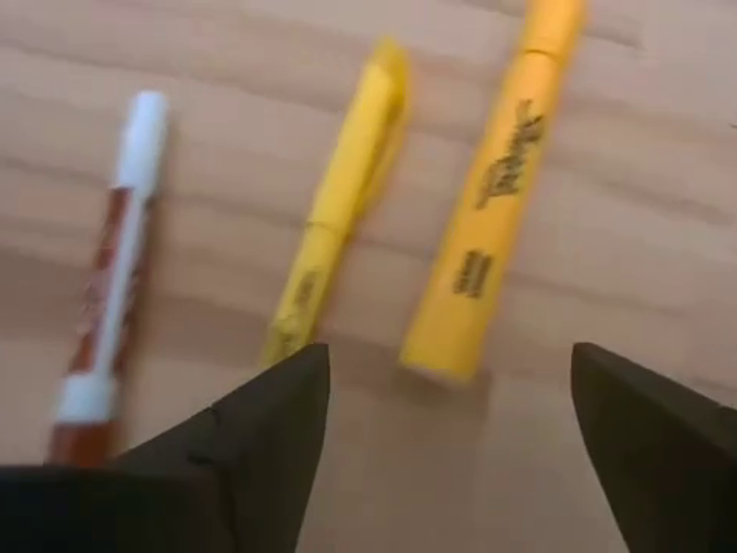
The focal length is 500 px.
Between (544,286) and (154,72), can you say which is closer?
(544,286)

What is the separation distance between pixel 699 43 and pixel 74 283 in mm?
206

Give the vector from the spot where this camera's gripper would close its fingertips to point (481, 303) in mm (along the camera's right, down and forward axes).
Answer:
(9, -13, 15)

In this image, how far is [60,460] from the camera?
0.410 feet

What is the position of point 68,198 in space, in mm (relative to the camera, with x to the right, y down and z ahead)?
(-87, -22, 151)

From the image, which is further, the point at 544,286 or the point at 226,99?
the point at 226,99

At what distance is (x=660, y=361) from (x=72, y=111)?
0.613 ft

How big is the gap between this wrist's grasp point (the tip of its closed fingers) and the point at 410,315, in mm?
31

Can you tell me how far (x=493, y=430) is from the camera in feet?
0.415

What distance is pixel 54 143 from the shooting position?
15.6 centimetres

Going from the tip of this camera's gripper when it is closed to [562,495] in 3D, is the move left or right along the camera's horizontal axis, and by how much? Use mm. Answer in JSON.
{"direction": "right", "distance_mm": 30}

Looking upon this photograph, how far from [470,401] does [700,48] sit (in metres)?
0.138

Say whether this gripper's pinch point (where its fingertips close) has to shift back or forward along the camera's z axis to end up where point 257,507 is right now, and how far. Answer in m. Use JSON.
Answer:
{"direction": "back", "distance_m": 0.039}

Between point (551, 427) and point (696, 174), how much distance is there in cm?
8.9

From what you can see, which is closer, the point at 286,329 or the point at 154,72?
the point at 286,329

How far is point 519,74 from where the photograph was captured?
13.7 cm

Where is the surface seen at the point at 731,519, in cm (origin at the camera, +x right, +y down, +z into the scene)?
(4.6, 3.1, 5.9)

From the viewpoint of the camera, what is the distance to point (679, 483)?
0.068m

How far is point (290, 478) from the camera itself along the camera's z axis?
8.2 cm

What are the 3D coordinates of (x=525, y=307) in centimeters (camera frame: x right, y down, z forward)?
(4.4, 0.9, 13.5)

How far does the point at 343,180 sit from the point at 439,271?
0.038 metres

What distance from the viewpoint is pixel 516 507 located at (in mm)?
121

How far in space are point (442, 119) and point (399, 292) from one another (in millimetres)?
56

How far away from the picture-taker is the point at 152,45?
6.48 inches

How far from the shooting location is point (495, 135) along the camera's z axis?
0.133 metres
